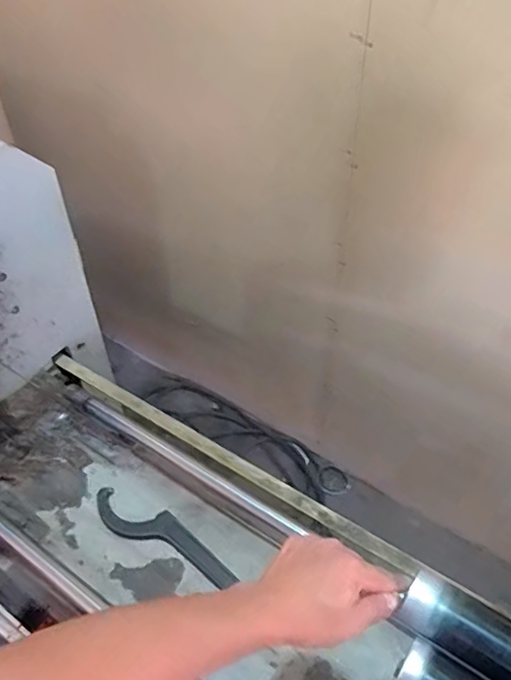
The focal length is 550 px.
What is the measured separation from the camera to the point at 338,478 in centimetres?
159.1

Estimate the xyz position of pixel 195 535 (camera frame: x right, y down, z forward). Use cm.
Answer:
(-8.6, 28.4, 80.4)

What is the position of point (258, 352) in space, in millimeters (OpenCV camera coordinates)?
(8, 37, 1632)

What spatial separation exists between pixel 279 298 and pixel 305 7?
70.5 cm

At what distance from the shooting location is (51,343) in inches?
40.71

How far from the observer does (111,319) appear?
5.792 feet

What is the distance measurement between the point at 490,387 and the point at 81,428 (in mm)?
989

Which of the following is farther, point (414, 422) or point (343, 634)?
point (414, 422)

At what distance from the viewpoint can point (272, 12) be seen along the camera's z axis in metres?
1.301

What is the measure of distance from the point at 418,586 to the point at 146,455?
54.0cm

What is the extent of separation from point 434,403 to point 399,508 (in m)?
0.336

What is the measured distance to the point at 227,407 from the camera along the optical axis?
5.770 ft

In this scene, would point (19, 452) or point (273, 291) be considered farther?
point (273, 291)

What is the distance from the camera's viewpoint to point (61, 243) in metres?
0.949

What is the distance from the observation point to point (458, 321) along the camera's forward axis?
1315 millimetres

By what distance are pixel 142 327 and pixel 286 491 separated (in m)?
1.022

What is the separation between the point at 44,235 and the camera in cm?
91.1

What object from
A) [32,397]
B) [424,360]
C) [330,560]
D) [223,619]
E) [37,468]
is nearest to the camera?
[223,619]

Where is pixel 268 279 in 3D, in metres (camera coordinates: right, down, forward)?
(0.037, -0.168, 1.538)

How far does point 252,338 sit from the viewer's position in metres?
1.632

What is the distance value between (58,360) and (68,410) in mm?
140

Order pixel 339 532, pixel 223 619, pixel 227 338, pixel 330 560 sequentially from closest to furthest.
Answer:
pixel 223 619, pixel 330 560, pixel 339 532, pixel 227 338

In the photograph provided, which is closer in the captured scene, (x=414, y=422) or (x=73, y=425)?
(x=73, y=425)
